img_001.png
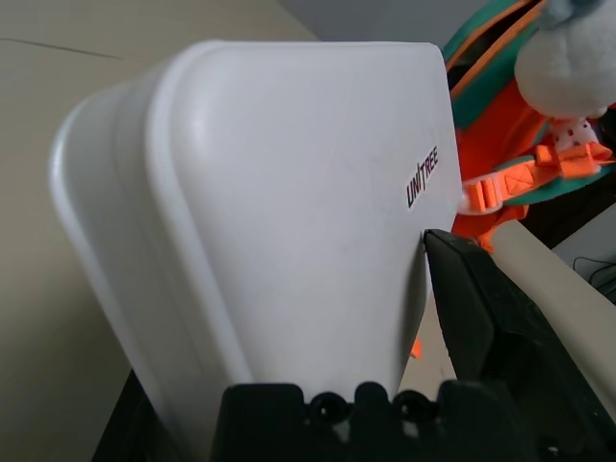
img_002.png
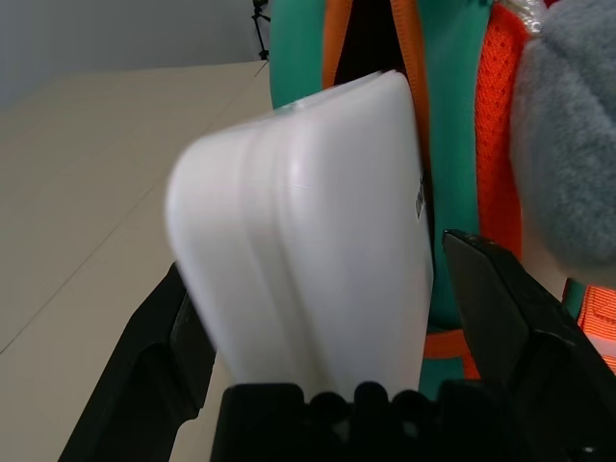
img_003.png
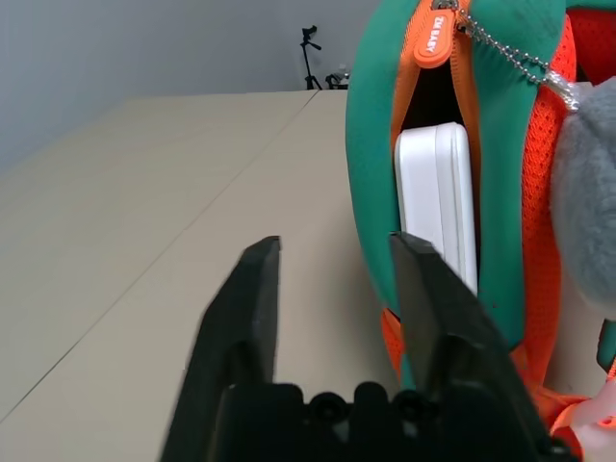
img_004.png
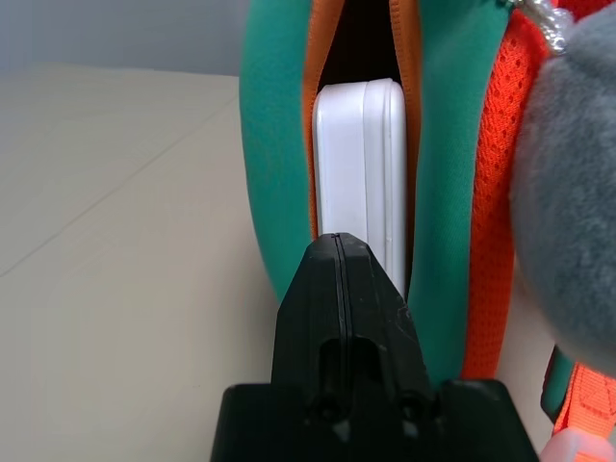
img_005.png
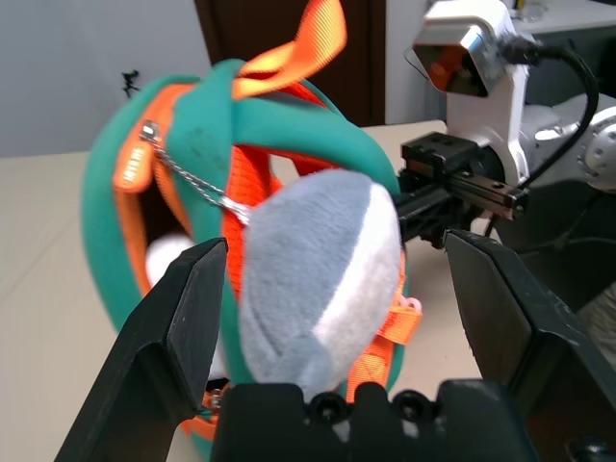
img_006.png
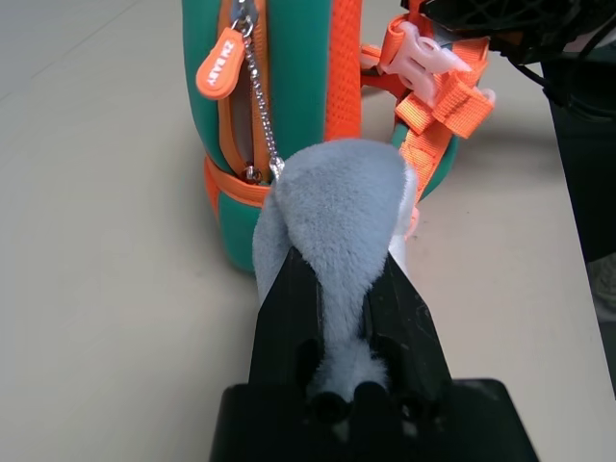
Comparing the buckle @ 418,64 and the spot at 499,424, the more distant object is the buckle @ 418,64.
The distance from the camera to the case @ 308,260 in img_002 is 3.0 inches.
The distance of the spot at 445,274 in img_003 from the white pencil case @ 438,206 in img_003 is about 2.7 inches.
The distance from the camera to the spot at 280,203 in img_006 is 4.9 inches.
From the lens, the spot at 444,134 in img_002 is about 5.1 inches away.
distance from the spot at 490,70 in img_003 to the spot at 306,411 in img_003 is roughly 5.5 inches
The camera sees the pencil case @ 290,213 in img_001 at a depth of 2.7 inches.
